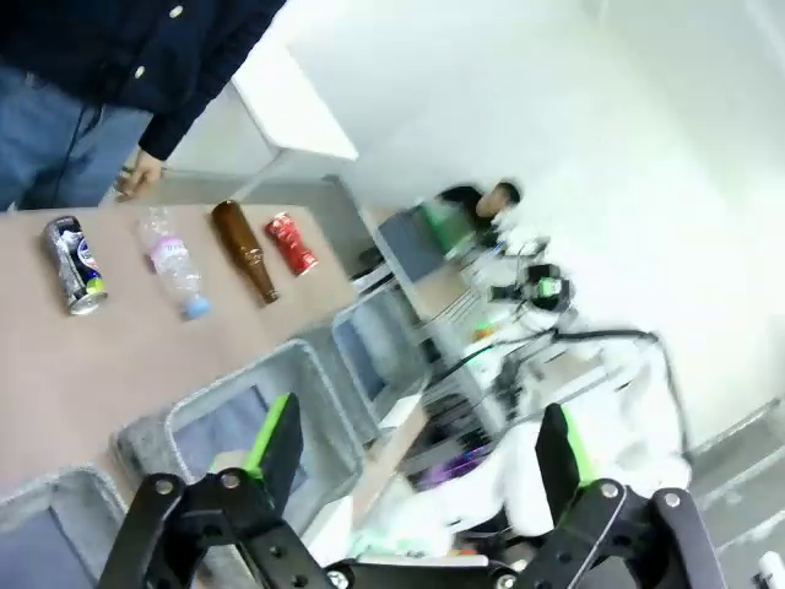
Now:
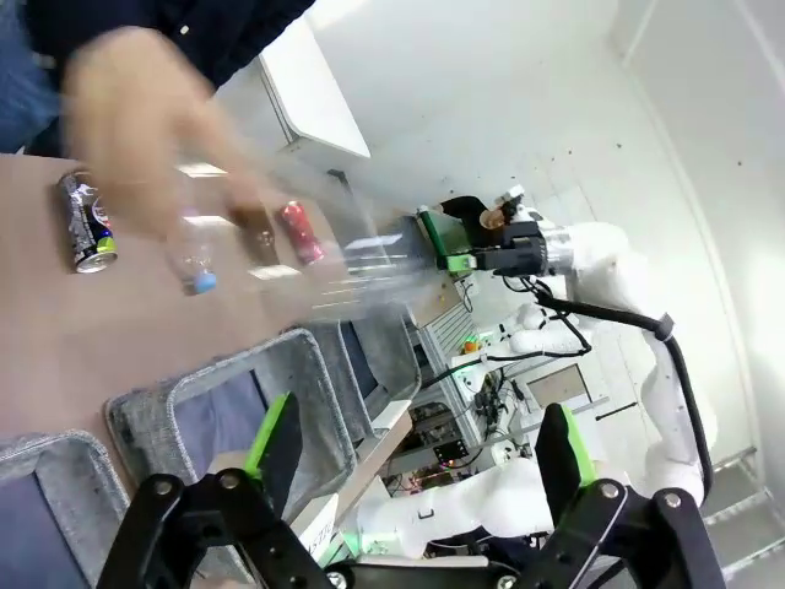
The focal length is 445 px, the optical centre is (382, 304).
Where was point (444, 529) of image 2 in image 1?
[466, 522]
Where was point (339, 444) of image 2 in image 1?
[348, 447]
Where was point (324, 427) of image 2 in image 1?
[331, 433]
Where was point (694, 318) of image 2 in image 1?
[705, 276]
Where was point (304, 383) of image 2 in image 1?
[307, 392]
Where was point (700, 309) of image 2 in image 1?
[710, 266]
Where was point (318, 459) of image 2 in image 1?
[329, 464]
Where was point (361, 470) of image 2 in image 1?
[375, 470]
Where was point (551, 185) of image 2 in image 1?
[544, 161]
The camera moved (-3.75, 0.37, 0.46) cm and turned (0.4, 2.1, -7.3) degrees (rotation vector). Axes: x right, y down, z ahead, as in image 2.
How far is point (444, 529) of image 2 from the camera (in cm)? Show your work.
Match in image 1: (466, 522)
Lens distortion: too large to triangulate
Estimated depth ≈ 80.2 cm
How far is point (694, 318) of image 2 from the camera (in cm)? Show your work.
Match in image 1: (705, 276)
Lens distortion: too large to triangulate
Estimated depth ≈ 196.0 cm
